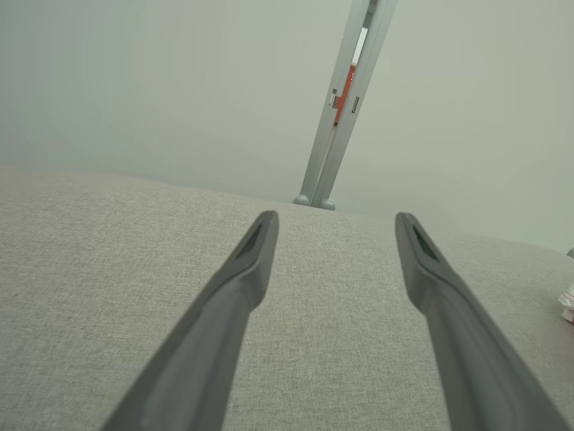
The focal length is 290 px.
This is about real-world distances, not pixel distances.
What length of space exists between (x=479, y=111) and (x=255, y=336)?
0.715m

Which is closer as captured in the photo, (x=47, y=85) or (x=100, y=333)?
(x=100, y=333)

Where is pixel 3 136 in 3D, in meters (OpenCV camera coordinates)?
(-0.577, -0.161, 0.635)

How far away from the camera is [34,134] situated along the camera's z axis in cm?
63.4

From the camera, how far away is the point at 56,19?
20.82 inches

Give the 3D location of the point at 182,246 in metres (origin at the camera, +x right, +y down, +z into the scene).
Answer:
(-0.096, 0.028, 0.285)

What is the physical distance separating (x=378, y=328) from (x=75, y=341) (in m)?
0.214

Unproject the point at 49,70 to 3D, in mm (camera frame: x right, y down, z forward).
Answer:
(-443, -272, 572)

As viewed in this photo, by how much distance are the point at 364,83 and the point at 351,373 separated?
22.26 inches

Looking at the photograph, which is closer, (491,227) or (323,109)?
(323,109)

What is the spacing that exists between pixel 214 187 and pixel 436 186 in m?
0.565

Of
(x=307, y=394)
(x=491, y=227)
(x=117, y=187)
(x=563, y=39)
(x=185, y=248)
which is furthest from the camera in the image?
(x=491, y=227)

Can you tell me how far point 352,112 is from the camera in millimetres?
625

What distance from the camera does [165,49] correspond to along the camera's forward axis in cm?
55.7

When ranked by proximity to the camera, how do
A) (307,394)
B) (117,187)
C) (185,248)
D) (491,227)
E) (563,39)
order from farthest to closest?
(491,227) → (563,39) → (117,187) → (185,248) → (307,394)

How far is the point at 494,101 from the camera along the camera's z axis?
2.022 ft

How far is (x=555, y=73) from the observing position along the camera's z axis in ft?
1.914

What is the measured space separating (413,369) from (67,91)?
2.407ft

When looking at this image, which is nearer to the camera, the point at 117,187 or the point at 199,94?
the point at 117,187

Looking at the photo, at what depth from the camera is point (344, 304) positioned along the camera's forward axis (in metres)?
0.258

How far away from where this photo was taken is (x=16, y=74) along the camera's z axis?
0.575 meters

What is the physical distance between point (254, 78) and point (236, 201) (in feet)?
1.053

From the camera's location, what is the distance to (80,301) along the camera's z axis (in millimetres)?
218
